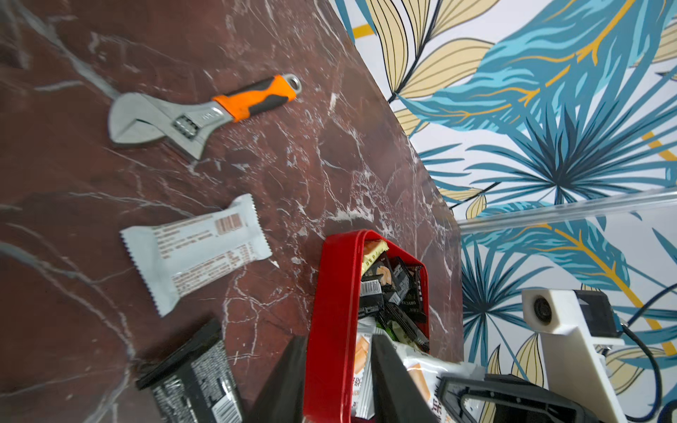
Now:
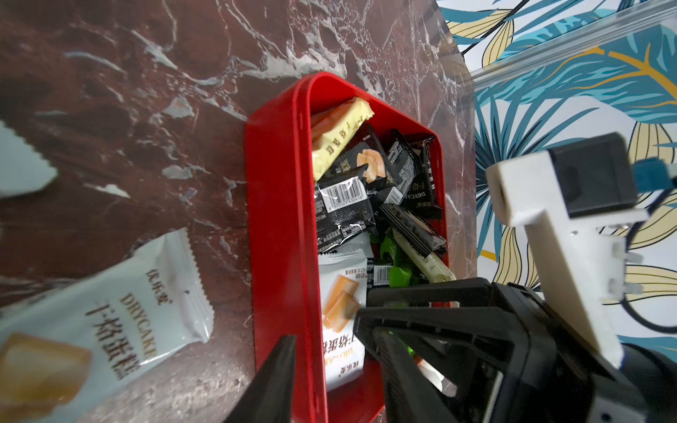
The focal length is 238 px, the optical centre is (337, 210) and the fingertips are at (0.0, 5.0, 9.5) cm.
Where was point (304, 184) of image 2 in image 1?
[356, 278]
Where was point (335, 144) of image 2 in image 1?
[369, 261]
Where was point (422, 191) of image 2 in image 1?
[413, 300]
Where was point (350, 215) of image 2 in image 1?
[370, 301]
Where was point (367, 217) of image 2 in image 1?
[380, 304]
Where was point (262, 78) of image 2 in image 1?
[334, 220]
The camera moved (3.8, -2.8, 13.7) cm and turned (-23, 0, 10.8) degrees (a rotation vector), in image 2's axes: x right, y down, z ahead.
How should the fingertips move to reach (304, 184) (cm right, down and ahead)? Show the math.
In image 1: (356, 278)
Lens distortion: small
Without the rotation = (356, 278) rotated by (23, 0, -10.8) degrees = (359, 176)
Parallax in x = 359 − 304 = 55 px
Pixels from centre = 359 − 337 = 22 px
Depth = (focal length × move right − pixels from centre × move ahead) ÷ parallax = (238 × 3.8 − 22 × 13.7) ÷ 55 = (904.4 − 301.4) ÷ 55 = 603 ÷ 55 = 11.0 cm
Right of the camera = (x − centre x) × depth ÷ focal length = (304 − 337) × 11.0 ÷ 238 = -1.5 cm
Down from the camera = (y − centre y) × depth ÷ focal length = (184 − 210) × 11.0 ÷ 238 = -1.2 cm
From the fingertips = (right, down, depth) − fingertips = (-1.5, -1.2, 11.0) − (0.0, 5.0, 9.5) = (-1.5, -6.2, 1.5) cm
Would closing now pinch that exact spot? no
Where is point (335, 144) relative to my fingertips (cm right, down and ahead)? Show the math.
In image 1: (369, 261)
Lens distortion: small
Without the rotation = (369, 261) rotated by (23, 0, -10.8) degrees = (369, 158)
Parallax in x = 369 − 335 = 34 px
Pixels from centre = 369 − 337 = 32 px
Depth = (focal length × move right − pixels from centre × move ahead) ÷ parallax = (238 × 3.8 − 32 × 13.7) ÷ 34 = (904.4 − 438.4) ÷ 34 = 466 ÷ 34 = 13.7 cm
Right of the camera ≈ -0.1 cm
Down from the camera ≈ -3.6 cm
From the fingertips = (right, down, depth) − fingertips = (-0.1, -3.6, 13.7) − (0.0, 5.0, 9.5) = (-0.1, -8.6, 4.2) cm
Would closing now pinch that exact spot? no
